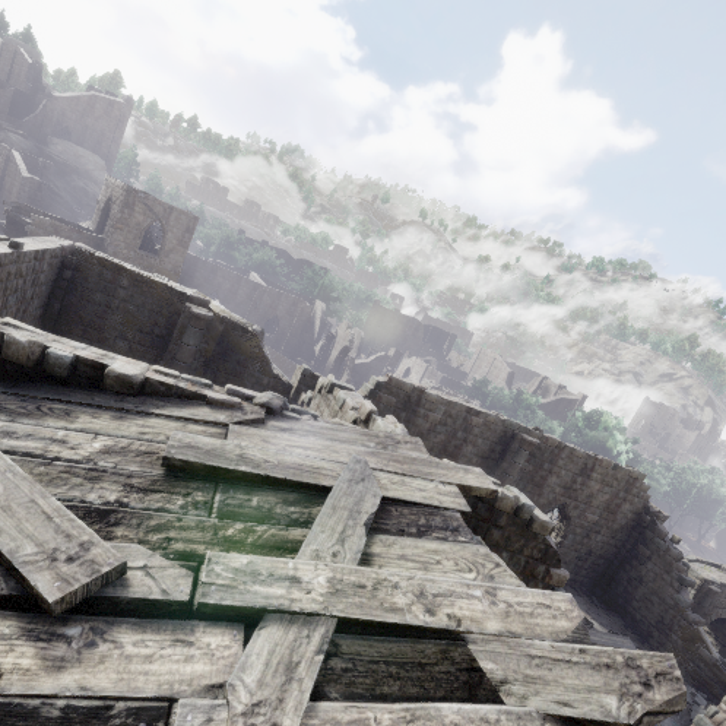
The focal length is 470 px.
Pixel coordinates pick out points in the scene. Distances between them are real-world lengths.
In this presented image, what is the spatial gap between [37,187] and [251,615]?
56.0m

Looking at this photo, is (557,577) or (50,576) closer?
(50,576)

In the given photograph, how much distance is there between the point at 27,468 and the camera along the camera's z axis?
5298 mm

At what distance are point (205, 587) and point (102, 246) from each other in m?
38.7

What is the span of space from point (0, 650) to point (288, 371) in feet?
148

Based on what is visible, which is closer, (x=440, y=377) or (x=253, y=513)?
(x=253, y=513)

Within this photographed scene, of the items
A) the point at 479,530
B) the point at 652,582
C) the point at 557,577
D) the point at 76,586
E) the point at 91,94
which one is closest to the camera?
the point at 76,586

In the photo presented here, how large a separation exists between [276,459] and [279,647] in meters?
2.83

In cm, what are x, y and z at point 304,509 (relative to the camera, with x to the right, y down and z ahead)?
(-77, 191, 600)

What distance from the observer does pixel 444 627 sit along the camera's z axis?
4.78 meters

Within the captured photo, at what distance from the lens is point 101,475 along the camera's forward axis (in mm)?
5532

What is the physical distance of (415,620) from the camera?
4728 mm

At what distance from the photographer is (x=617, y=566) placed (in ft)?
81.3

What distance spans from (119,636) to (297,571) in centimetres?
168

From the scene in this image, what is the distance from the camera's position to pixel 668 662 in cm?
449

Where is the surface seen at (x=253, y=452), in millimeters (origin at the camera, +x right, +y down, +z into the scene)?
(-1566, 1282, 6555)

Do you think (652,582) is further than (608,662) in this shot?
Yes

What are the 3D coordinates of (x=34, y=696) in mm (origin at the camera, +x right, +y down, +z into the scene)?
(-2405, 2442, 3261)

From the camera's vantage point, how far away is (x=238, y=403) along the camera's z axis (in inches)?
305

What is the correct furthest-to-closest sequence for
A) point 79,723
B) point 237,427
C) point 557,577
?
1. point 557,577
2. point 237,427
3. point 79,723

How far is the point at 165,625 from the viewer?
397 centimetres

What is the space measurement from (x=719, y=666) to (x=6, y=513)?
26.2 metres

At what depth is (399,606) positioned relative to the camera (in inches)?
189
